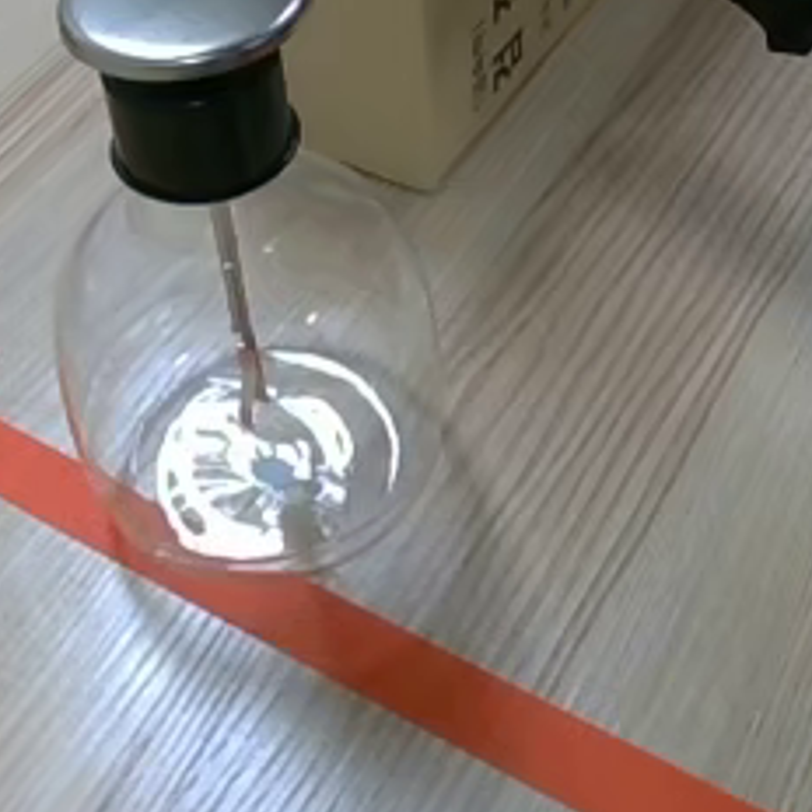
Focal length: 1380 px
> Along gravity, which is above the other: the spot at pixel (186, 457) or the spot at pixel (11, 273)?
The spot at pixel (186, 457)
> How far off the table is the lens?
Approximately 31 cm
